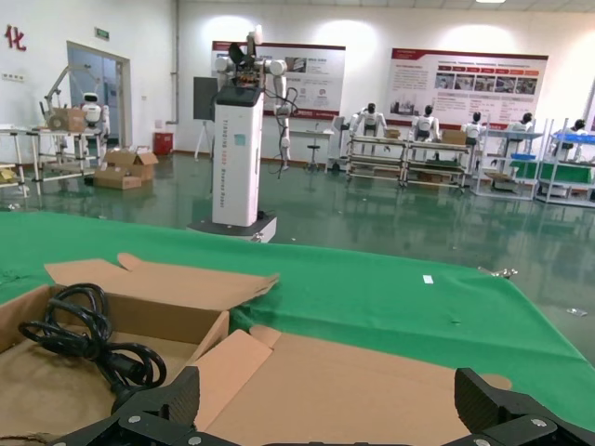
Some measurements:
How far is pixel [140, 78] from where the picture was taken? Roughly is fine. 6.1 m
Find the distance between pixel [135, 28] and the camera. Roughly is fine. 5.8 m
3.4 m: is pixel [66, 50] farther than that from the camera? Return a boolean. True
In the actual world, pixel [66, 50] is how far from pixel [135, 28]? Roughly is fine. 1.4 m
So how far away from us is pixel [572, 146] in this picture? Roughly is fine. 5.2 m
